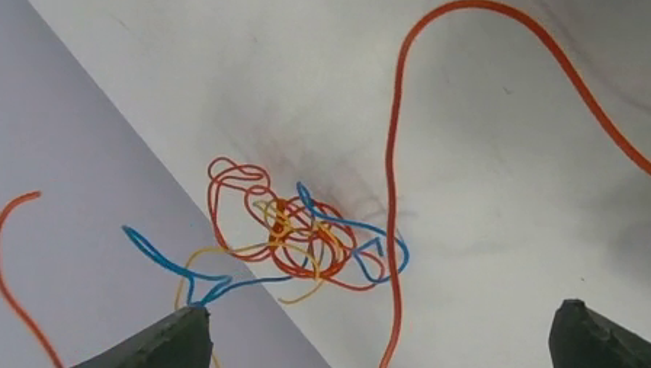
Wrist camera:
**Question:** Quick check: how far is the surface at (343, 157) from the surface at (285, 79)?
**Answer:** 39 mm

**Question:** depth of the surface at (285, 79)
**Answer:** 259 mm

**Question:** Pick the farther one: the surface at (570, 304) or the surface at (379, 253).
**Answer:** The surface at (379, 253)

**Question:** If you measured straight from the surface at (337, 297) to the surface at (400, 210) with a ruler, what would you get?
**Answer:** 194 mm

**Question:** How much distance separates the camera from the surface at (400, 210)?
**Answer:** 250 mm

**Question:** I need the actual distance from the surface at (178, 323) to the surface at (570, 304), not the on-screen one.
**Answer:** 81 mm

